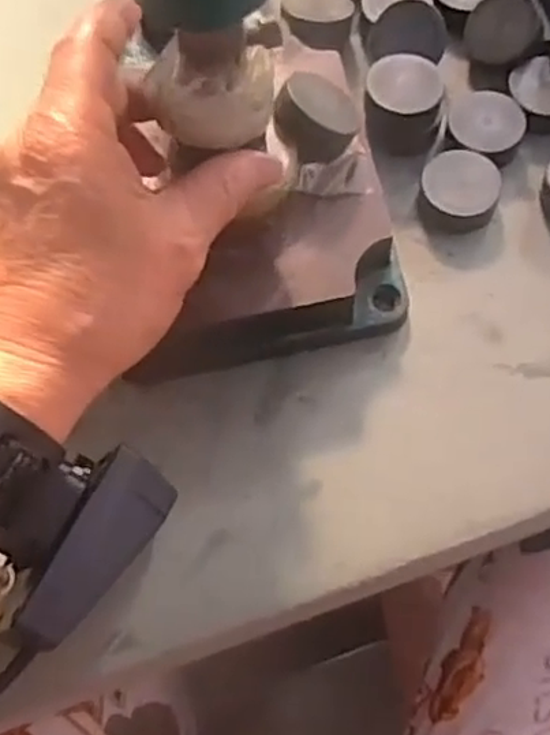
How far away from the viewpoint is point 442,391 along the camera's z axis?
324mm

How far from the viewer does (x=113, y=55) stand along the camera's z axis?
10.86 inches

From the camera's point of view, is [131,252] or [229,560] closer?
[131,252]

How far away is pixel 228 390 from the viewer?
1.079 feet

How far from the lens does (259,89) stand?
28.0 centimetres

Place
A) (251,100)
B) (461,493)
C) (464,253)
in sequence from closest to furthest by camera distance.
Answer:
(251,100)
(461,493)
(464,253)

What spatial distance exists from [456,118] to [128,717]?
0.32 meters

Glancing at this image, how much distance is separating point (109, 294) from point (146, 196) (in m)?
0.04

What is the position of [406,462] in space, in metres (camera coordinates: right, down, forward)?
(0.049, 0.036, 0.312)

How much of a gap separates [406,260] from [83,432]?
0.482 feet

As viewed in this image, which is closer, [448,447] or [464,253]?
[448,447]

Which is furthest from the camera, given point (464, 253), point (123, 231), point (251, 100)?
point (464, 253)

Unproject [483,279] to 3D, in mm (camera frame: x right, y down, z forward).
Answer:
(86, -36, 344)

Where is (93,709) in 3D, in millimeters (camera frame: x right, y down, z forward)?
(-85, 160, 384)

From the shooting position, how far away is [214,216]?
28.3 centimetres

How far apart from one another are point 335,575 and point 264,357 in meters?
0.09

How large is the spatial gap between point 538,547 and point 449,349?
0.10 m

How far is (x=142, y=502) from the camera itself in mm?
284

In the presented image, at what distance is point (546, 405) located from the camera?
322 millimetres

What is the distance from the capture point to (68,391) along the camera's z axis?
25.1cm

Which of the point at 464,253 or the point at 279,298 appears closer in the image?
the point at 279,298

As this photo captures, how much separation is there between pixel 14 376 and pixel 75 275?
3.5 cm

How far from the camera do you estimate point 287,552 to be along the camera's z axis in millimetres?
299
